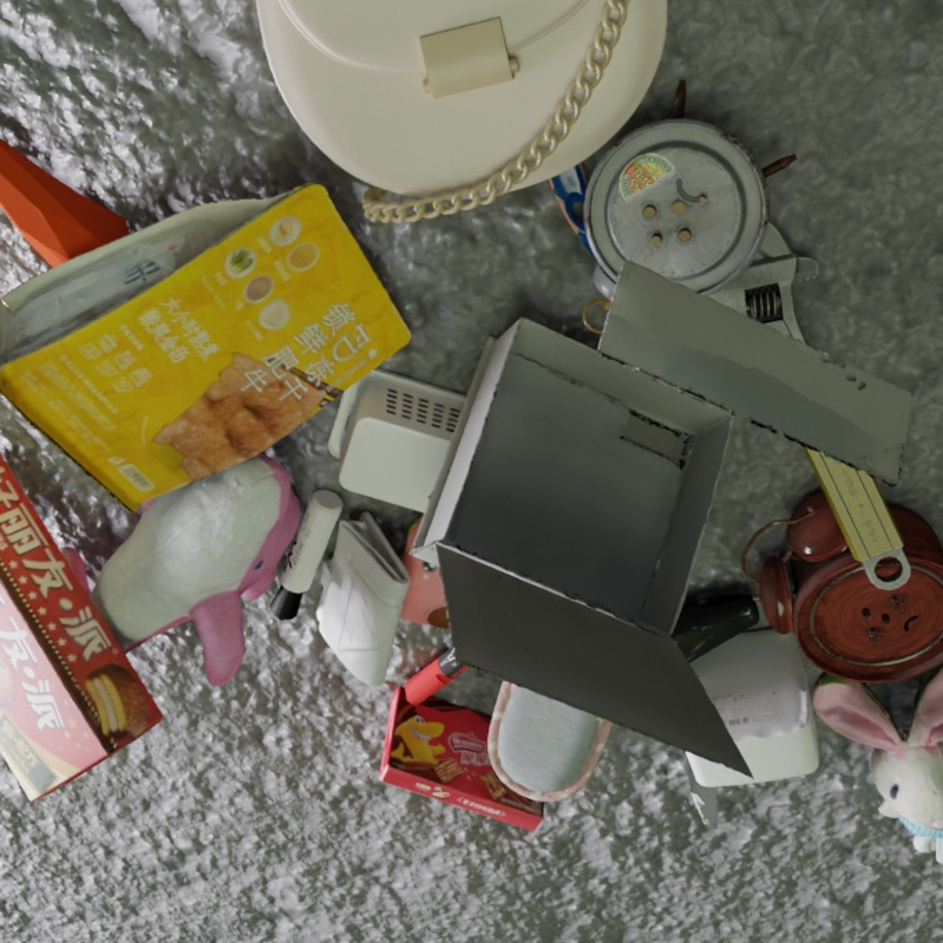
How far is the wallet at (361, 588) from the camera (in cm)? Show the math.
Edge pixels: (378, 524), (343, 665)
Actual size ~ 10.8 cm
Apparent size = sqrt((378 - 343)**2 + (665 - 524)**2) = 145 px
Focal length ~ 1270 px
Distance from the camera = focal length * actual size / apparent size = 1270 * 10.8 / 145 = 94.6 cm
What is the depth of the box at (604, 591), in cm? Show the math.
Edge pixels: (560, 334), (690, 777)
Actual size ~ 26.2 cm
Apparent size = sqrt((690 - 560)**2 + (777 - 334)**2) = 462 px
Distance from the camera = focal length * actual size / apparent size = 1270 * 26.2 / 462 = 72.0 cm
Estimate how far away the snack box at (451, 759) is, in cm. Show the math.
Edge pixels: (383, 751), (544, 805)
Actual size ~ 13.7 cm
Apparent size = sqrt((544 - 383)**2 + (805 - 751)**2) = 170 px
Distance from the camera = focal length * actual size / apparent size = 1270 * 13.7 / 170 = 102.3 cm
